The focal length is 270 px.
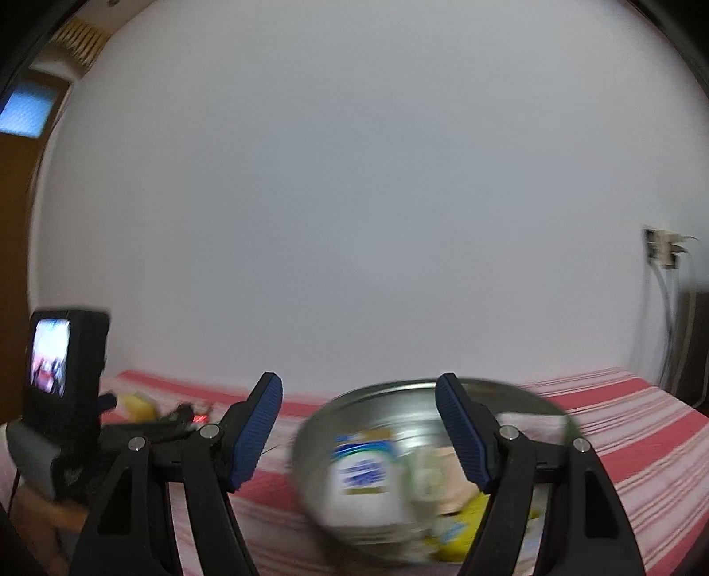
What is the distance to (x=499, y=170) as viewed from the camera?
309mm

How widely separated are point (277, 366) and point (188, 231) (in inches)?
11.41

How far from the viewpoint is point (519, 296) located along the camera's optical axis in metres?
0.335

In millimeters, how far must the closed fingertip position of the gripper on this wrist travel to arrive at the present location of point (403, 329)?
257

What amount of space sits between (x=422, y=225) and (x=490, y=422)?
0.308 m

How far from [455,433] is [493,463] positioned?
0.082 ft

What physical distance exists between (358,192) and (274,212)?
0.425 feet

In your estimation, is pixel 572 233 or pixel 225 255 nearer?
pixel 572 233

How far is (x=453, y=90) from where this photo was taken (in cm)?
29.0

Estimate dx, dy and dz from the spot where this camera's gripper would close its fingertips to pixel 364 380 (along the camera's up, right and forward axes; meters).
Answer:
(-0.080, 0.017, 0.270)

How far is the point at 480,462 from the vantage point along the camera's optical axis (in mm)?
65

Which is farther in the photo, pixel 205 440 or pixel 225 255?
pixel 225 255

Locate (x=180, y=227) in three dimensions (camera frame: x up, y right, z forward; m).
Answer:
(0.139, -0.320, 0.422)

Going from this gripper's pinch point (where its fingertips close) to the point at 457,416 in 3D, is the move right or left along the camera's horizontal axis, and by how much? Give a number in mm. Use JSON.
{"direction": "right", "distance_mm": 37}

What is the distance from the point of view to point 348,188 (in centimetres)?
35.6

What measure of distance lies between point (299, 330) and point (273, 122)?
33.1 centimetres

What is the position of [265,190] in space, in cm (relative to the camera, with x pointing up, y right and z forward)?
(17.0, -13.3, 37.9)

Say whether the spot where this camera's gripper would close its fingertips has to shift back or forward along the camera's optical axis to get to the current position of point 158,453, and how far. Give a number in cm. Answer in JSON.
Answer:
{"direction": "back", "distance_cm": 6.8}

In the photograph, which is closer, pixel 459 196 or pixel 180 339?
pixel 459 196

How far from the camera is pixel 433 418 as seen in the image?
10.94 inches

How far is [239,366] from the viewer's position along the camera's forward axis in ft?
1.437

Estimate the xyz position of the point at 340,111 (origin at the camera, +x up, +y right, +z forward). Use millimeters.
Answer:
(277, -18, 329)

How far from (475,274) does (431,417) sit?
195 mm

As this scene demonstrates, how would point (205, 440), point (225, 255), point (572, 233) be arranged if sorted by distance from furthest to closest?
point (225, 255) > point (572, 233) > point (205, 440)

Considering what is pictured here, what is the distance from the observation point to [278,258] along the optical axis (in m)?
0.395

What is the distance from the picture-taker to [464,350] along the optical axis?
14.32 inches

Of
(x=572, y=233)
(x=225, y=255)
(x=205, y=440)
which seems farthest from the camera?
(x=225, y=255)
